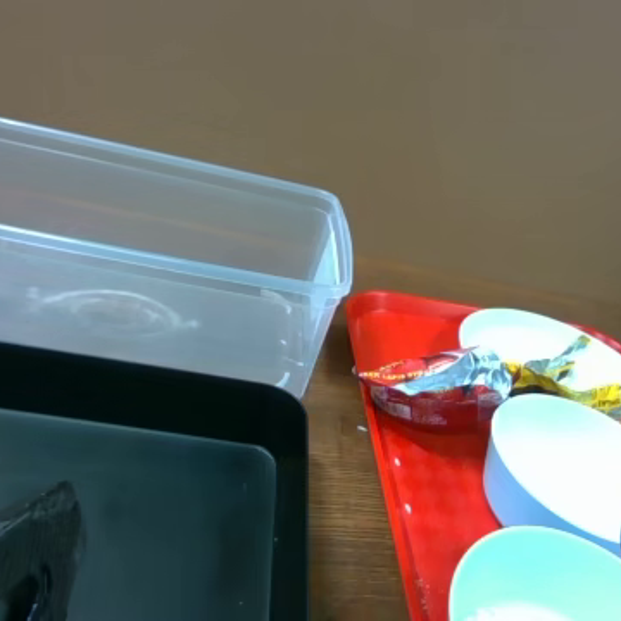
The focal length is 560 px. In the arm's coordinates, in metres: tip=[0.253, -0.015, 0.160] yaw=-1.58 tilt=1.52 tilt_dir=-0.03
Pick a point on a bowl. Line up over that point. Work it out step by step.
Bowl: pixel (535, 575)
Spot straight below the gripper: below the image
Offset right in the image ≈ 0.130 m
Offset up in the image ≈ 0.110 m
Image right, in the arm's axes = (cos(yaw), sin(yaw)) = (cos(-1.58), sin(-1.58)) = (-0.009, -1.000)
Image up, in the arm's axes = (-sin(yaw), cos(yaw)) = (1.000, -0.009)
Move = offset right × image right + offset up × image up = 0.130 × (-0.009, -1.000) + 0.110 × (1.000, -0.009) = (0.109, -0.131) m
New position = tip + move = (0.253, -0.015) + (0.109, -0.131) = (0.362, -0.146) m
Length of the move = √(0.109² + (-0.131)²) = 0.170 m
Lined up to begin with (within 0.02 m)? 0.170 ≥ 0.02, so no
